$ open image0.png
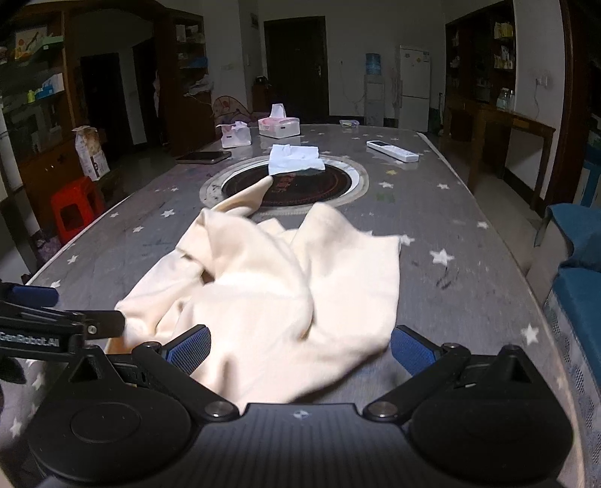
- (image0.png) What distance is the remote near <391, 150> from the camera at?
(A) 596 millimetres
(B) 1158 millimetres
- A
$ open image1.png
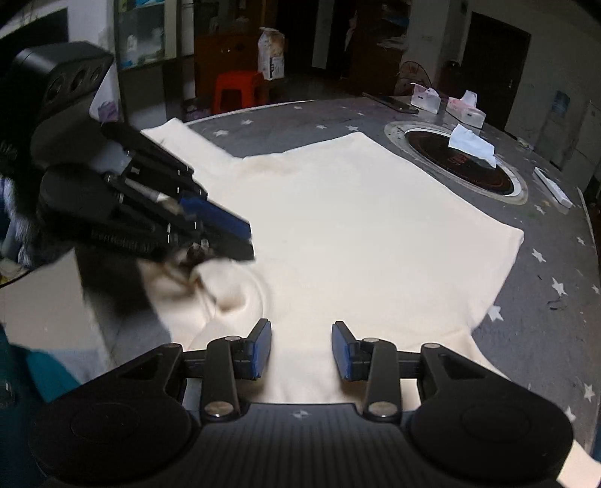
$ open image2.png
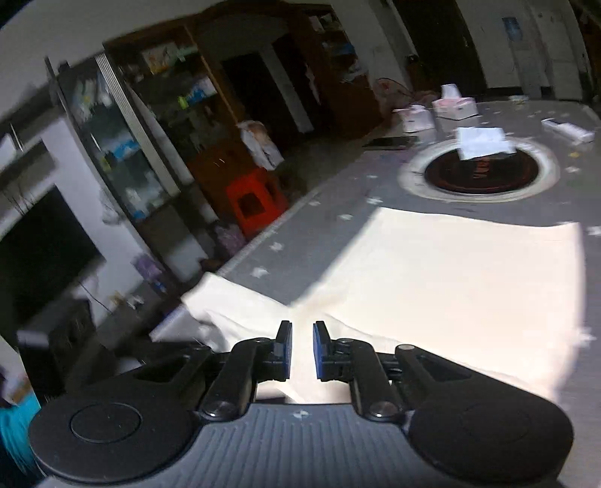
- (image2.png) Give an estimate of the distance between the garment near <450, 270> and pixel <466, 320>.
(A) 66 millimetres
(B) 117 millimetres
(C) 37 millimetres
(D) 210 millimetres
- A
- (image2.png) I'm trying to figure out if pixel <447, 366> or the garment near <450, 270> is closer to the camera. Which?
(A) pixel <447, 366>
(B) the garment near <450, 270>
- A
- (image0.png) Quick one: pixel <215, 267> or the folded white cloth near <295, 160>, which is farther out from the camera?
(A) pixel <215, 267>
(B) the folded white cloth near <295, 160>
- B
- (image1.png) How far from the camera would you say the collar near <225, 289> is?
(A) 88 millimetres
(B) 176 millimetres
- B
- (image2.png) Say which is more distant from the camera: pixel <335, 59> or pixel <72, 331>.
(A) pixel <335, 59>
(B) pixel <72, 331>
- A
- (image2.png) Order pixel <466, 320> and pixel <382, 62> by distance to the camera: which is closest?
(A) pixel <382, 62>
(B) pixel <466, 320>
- B
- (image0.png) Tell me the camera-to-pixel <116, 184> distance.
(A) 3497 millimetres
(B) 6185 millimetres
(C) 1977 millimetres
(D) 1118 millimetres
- C
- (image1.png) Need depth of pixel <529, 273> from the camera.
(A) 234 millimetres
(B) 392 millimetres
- A
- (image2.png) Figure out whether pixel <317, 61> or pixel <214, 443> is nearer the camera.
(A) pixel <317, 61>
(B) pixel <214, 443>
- B
